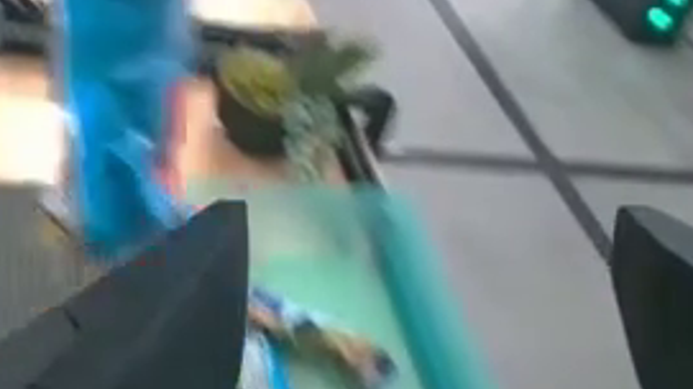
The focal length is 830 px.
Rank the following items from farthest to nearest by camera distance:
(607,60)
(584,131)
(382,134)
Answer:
(607,60) > (584,131) > (382,134)

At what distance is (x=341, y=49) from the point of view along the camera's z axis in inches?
27.26

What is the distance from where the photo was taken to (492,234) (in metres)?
2.157

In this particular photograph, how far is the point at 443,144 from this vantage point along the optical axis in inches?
94.23

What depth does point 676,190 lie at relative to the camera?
2.604m

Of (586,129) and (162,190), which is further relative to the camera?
(586,129)

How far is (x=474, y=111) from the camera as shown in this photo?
2.583 m

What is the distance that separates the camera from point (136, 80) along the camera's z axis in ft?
0.428

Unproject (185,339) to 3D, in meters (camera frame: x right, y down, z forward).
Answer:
(-0.016, 0.014, 0.082)

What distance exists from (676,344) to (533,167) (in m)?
2.419

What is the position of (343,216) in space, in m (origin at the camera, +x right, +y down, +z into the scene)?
(-0.002, 0.015, 0.639)

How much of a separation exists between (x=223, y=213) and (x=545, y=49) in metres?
3.142

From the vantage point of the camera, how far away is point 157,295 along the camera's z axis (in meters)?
0.078

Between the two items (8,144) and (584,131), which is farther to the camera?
(584,131)

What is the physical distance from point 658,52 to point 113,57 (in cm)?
359.1

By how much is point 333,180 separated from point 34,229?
0.257 metres

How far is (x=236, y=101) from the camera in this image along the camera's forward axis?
0.682m

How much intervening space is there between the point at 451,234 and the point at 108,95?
200.0cm

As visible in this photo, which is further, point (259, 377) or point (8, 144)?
point (8, 144)

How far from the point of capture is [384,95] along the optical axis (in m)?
0.795

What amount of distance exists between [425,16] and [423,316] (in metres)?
2.496

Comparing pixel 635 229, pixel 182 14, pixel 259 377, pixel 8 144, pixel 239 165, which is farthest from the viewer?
pixel 239 165

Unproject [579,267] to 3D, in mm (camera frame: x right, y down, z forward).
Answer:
(601, 183, 2163)
